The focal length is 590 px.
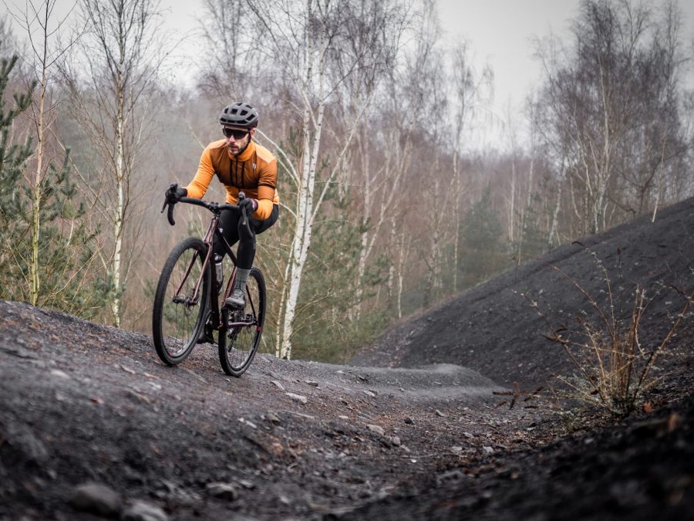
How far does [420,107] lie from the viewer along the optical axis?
2413 centimetres

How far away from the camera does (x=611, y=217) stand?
1081 inches

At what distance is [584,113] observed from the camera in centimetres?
2469

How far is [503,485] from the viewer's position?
2658mm

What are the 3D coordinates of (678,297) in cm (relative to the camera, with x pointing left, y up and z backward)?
(-708, -79, -1260)

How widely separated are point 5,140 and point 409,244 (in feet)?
75.0

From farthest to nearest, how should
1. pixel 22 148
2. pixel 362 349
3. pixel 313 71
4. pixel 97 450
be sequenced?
pixel 362 349, pixel 313 71, pixel 22 148, pixel 97 450

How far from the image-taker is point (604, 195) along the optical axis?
2500 cm

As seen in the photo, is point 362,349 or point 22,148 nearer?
point 22,148

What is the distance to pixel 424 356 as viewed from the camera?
1623cm

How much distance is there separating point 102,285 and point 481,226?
2307 cm

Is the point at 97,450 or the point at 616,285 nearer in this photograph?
the point at 97,450

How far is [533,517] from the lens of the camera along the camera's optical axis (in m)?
1.90

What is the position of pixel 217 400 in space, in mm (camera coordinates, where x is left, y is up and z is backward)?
(965, -1043, -4413)

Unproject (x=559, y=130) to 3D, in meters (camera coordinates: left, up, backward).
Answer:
(-9.80, 6.01, -27.21)

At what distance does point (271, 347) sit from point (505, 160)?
56698 millimetres

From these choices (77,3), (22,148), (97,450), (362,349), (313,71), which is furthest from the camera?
(362,349)

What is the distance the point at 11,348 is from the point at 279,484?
2.03 meters

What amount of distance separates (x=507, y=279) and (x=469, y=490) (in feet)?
56.5

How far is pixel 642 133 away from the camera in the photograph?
3049 centimetres

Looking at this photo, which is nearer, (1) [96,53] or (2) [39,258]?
(2) [39,258]

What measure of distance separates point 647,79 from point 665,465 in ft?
85.9

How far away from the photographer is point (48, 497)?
95.9 inches
